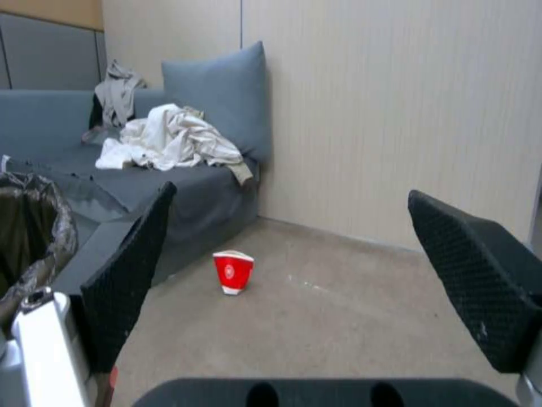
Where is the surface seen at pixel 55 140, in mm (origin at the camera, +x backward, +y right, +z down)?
(-1726, -1364, -304)

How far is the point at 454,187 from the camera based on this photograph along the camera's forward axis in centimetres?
112.2

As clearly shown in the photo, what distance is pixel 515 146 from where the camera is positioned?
39.62 inches

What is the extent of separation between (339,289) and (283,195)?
1.966ft

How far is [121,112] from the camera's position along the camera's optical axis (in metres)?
1.766

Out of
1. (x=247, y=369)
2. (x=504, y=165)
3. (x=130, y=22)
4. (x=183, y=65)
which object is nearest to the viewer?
(x=247, y=369)

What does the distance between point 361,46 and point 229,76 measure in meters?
0.616

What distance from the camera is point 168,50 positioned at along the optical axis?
1.743 m

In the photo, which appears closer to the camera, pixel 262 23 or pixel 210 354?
pixel 210 354

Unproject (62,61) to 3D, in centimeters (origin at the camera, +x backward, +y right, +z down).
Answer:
(-184.3, -140.7, -72.4)

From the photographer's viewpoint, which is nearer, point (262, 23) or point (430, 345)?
point (430, 345)

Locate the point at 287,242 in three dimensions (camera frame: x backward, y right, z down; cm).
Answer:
(-134.0, 7.5, 13.6)

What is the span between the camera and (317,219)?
1.443 metres

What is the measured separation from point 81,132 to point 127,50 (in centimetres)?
53.2

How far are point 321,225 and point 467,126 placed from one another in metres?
0.699

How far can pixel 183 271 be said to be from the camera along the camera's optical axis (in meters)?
1.133

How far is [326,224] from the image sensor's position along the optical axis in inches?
55.95

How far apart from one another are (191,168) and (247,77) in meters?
0.428

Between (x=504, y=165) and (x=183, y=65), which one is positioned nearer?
(x=504, y=165)

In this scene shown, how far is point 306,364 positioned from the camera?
0.729 meters

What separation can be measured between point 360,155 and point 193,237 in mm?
794

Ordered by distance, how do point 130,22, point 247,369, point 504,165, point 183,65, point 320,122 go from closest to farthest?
1. point 247,369
2. point 504,165
3. point 320,122
4. point 183,65
5. point 130,22

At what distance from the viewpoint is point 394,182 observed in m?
1.227
